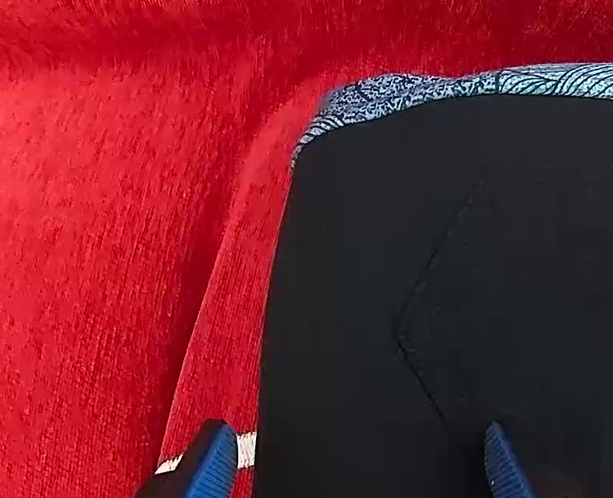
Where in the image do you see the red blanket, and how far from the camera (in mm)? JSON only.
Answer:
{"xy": [72, 198], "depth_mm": 230}

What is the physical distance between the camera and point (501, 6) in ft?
0.668

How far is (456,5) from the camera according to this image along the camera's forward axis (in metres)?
0.208

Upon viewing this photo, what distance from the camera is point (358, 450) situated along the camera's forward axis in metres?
0.120

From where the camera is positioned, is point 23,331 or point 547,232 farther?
point 23,331

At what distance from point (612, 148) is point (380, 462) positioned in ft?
0.404

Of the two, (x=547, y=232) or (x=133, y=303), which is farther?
(x=133, y=303)

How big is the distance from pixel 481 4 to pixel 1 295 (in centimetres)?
26.2

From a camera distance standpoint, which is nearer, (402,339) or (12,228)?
(402,339)

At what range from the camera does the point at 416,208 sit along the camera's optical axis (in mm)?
150

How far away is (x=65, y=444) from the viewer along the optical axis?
177 mm

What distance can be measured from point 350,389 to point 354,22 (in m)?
0.179

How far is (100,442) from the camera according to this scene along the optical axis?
0.591 feet

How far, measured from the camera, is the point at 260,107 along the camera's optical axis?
0.256m

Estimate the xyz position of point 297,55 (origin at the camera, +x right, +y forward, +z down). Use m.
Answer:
(-0.006, 0.250, -0.102)

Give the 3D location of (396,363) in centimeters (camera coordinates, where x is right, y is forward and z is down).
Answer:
(2.4, 12.9, 3.1)

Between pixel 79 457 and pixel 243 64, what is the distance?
8.13 inches

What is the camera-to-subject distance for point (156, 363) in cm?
19.8
